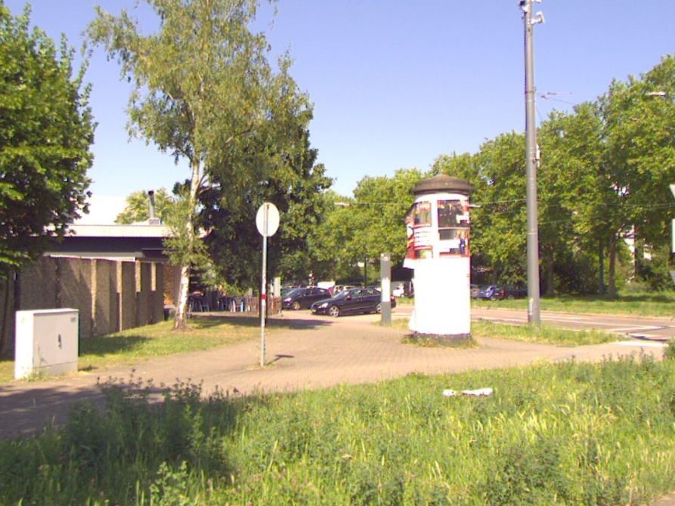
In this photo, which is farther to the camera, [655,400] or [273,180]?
[273,180]

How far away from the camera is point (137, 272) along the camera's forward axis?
2627 centimetres

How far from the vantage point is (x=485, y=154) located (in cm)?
8211

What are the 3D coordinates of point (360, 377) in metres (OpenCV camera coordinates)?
(0.33, 1.86, 11.69)

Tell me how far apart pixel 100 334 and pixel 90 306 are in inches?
37.7

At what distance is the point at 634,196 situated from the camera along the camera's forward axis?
171ft

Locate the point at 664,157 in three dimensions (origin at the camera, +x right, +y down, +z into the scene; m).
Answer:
(19.94, -5.70, 49.75)

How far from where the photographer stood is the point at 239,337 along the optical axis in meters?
20.2

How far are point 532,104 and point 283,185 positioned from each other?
8303 millimetres

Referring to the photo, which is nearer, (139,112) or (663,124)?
(139,112)

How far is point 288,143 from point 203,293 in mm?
20465

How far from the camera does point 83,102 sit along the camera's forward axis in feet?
50.3

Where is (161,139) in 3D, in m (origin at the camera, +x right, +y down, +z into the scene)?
(-5.48, -3.39, 22.81)

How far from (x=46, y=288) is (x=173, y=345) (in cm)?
484

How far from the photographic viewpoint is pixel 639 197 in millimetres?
52912

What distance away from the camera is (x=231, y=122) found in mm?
21497

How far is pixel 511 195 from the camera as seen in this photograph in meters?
73.4

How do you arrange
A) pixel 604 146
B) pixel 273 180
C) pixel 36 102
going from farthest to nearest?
1. pixel 604 146
2. pixel 273 180
3. pixel 36 102

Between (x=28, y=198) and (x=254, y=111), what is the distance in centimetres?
913

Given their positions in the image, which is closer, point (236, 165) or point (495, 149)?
point (236, 165)

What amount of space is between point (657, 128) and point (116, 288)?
38.6 metres

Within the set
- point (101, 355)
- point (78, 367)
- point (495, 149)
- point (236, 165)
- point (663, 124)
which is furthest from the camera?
point (495, 149)

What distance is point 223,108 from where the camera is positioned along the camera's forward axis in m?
21.1
